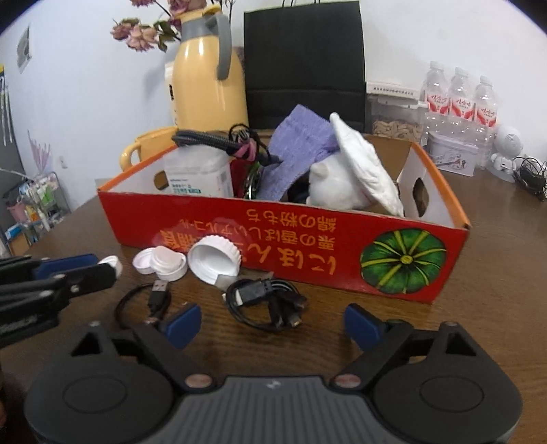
**I'm curious, is the big white lid wider than 0.022 m?
(A) Yes (B) No**
(A)

**Toward the big white lid at (215,257), how far does the USB plug at (159,290) need to go in each camera direction: left/right, up/down, forward/back?
(A) 0.049 m left, 0.027 m up and 0.001 m forward (B) 0.049 m left, 0.027 m down and 0.001 m forward (C) 0.049 m right, 0.027 m up and 0.001 m forward (D) 0.049 m right, 0.027 m down and 0.001 m forward**
(C)

